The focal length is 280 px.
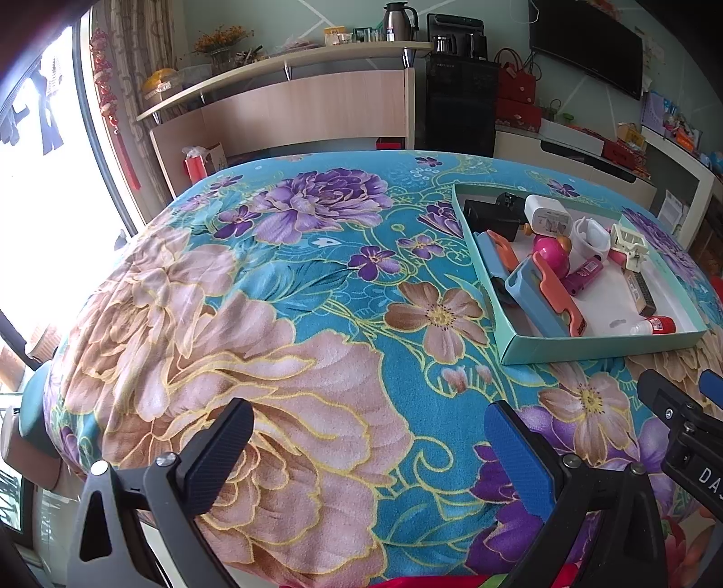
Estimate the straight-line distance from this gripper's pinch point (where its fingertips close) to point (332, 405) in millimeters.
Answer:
41

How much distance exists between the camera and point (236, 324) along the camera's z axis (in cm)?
20.5

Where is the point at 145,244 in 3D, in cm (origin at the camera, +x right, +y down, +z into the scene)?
(-31.3, -10.6, 29.0)

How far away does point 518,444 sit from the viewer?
0.077 metres

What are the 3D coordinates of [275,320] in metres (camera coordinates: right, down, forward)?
(-0.071, 0.001, 0.208)

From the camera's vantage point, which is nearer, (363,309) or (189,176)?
(363,309)

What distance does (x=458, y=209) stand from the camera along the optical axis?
262mm

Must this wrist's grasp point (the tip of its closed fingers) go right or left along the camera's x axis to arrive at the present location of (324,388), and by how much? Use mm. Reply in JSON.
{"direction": "left", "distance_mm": 26}

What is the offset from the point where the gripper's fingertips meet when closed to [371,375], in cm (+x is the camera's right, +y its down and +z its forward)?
(0.3, 0.1, 4.2)

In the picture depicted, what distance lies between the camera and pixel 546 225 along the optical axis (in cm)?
20.6

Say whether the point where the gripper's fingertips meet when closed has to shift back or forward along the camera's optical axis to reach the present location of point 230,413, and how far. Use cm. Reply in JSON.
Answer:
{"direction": "back", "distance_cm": 4.1}

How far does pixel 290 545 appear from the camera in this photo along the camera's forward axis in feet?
0.354

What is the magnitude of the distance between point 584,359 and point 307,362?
0.206 metres

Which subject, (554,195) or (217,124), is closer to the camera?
(554,195)

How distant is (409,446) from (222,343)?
154 millimetres

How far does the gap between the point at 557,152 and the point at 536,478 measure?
1.663 m

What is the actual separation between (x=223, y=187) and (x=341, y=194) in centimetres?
24.5

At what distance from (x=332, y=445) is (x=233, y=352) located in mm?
103

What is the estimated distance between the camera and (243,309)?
21.5cm

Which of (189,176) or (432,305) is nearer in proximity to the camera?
(432,305)

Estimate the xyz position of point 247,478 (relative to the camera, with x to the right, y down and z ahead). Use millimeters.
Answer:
(-70, 93, 132)

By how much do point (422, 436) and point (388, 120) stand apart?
1.548 metres

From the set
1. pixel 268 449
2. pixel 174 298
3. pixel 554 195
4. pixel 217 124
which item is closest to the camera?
pixel 268 449

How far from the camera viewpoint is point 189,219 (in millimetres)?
337

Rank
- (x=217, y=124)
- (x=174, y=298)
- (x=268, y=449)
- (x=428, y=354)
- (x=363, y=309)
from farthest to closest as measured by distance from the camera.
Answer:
(x=217, y=124)
(x=174, y=298)
(x=363, y=309)
(x=428, y=354)
(x=268, y=449)

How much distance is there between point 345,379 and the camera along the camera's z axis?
172mm

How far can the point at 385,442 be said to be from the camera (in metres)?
0.145
